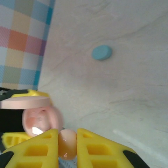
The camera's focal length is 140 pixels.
How far am I from the open case at (41, 120), measured at the fingertips (m)? About 0.062 meters.
